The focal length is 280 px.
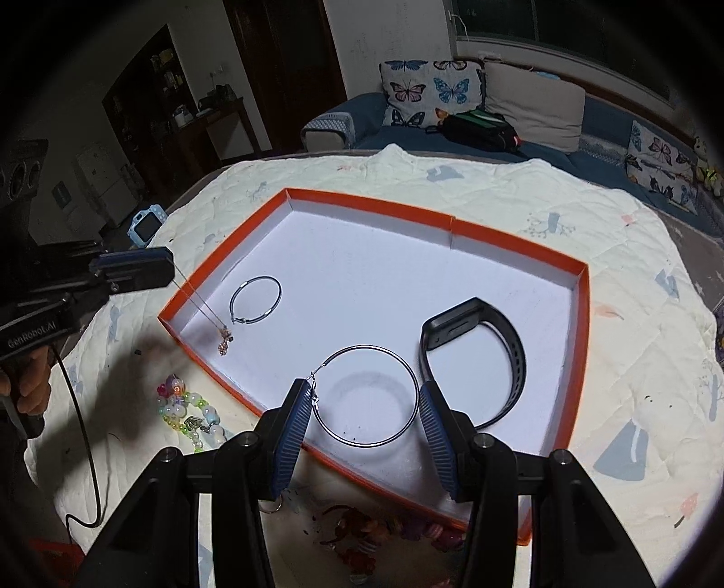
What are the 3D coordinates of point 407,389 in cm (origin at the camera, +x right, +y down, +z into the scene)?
(2.6, 4.5, 15.9)

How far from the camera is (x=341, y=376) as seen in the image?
0.561 ft

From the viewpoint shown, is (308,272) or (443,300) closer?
(443,300)

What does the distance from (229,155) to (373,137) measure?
1995 mm

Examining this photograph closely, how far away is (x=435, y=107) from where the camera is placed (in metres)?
1.215

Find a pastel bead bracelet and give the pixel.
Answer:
(190,414)

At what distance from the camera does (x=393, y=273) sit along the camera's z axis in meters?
0.214

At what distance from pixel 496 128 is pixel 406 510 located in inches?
57.63

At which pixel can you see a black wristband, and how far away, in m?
(478,353), 0.164 m

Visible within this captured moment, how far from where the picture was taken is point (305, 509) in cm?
12.6

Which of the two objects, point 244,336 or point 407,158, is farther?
point 407,158

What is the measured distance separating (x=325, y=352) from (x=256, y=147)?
281.2 centimetres

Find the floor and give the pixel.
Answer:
[98, 235]

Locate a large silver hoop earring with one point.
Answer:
(414,385)

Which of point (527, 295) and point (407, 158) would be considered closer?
point (527, 295)

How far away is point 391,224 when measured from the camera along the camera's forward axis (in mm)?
238

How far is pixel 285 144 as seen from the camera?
215.6cm

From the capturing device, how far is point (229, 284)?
9.48 inches

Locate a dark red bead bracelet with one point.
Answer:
(362, 538)

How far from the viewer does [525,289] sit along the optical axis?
7.25 inches

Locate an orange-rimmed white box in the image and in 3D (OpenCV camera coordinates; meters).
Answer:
(507, 260), at (0.114, -0.042, 0.197)

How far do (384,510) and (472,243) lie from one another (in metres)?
0.197

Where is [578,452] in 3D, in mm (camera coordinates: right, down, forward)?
(126, 82, 110)
